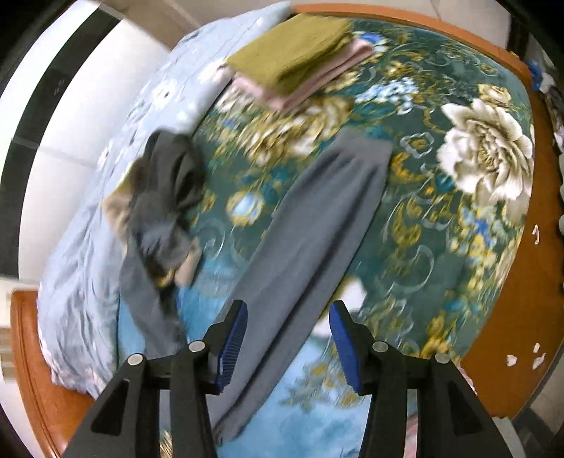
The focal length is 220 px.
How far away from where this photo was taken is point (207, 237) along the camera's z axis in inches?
17.30

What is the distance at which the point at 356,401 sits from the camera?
278 mm

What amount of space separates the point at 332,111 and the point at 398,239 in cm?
27.0

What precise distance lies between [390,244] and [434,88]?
347mm

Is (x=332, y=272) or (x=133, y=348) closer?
(x=332, y=272)

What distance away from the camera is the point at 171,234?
406 mm

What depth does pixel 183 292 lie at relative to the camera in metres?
0.45

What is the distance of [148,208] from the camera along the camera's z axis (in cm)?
43.5

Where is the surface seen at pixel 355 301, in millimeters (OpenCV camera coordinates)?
(106, 85, 307)

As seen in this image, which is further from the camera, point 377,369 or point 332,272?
point 332,272

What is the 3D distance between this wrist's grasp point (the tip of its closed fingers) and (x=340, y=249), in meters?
0.21

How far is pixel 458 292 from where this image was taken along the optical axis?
239mm

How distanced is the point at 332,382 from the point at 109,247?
75.0 centimetres

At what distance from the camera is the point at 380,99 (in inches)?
12.47

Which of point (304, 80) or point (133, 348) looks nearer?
point (304, 80)

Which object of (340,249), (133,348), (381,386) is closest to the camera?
(381,386)

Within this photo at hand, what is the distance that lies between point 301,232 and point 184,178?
0.960 feet

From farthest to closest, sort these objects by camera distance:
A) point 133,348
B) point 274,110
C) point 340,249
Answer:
point 133,348 → point 274,110 → point 340,249

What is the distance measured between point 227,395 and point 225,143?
0.56m

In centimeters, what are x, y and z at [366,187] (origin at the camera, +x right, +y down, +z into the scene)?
(12.8, -9.2, 31.6)

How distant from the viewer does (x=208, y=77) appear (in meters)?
0.47

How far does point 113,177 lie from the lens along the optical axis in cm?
63.7

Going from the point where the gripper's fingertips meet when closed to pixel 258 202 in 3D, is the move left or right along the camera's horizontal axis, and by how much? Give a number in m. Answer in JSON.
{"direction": "left", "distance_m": 0.051}

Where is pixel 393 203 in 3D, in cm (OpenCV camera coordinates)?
(16.6, -6.5, 29.9)

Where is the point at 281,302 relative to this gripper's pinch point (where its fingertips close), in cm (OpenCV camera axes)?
(-0.7, 5.8, 21.9)

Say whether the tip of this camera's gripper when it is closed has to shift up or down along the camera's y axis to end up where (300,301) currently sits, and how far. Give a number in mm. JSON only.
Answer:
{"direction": "down", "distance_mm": 53}

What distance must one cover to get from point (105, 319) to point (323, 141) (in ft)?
2.80
